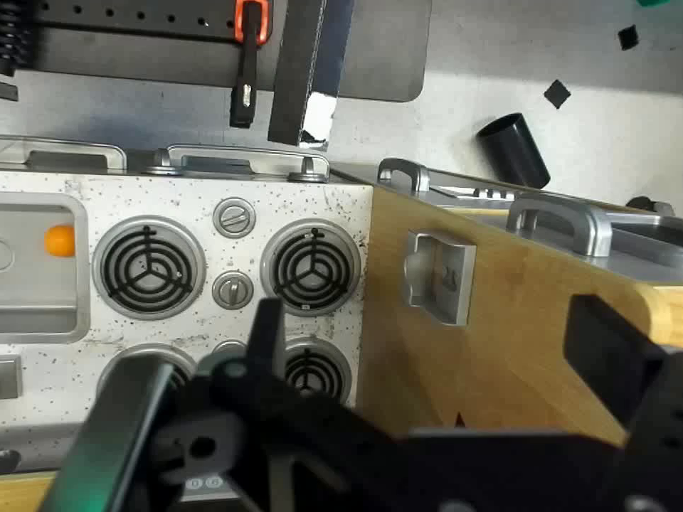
Let me check the distance from the surface at (121, 107) to the surface at (544, 399).
=> 106.9 cm
Please tell me the depth of the surface at (465, 92) as seen from the camera.
=> 117.5 cm
please estimate depth for the surface at (544, 399)
=> 30.9 cm
Is the surface at (272, 129) or is the surface at (9, 472) the farther one from the camera?
=> the surface at (9, 472)
Please estimate how far the surface at (272, 129) lies from the surface at (465, 92).
=> 81.9 cm
how far is it the surface at (9, 472) to the surface at (388, 24)
=> 68.2 cm
